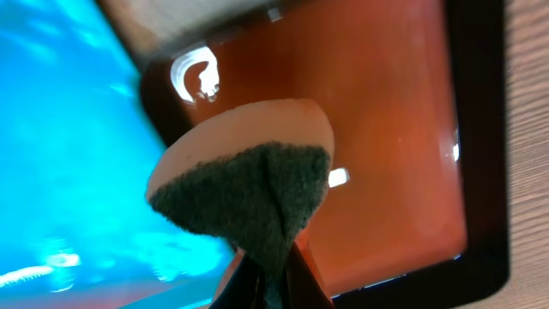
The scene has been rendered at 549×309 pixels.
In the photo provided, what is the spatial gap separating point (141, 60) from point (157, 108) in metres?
0.032

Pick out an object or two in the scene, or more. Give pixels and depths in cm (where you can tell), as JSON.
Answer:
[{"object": "sponge", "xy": [244, 181]}, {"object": "teal tray", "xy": [69, 129], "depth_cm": 19.3}]

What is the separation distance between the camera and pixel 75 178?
209 millimetres

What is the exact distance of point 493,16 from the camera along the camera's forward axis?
0.147 metres

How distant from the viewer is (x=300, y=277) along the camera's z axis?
0.067 m

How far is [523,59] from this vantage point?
188 mm

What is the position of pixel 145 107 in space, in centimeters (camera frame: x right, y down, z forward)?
(-8.6, -3.1, 18.8)

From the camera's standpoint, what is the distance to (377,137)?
20.4 cm

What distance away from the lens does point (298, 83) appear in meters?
0.185

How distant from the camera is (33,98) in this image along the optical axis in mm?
182

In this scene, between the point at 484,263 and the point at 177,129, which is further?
the point at 484,263

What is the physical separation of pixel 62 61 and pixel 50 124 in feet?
0.154

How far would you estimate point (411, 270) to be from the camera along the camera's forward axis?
0.865 ft

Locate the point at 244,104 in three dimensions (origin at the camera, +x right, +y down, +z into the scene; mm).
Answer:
(-19, -33, 189)

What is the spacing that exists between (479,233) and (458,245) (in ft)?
0.074

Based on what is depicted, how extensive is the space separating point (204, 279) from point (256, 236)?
215 mm

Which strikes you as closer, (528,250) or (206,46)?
(206,46)

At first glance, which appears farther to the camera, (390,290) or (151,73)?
(390,290)
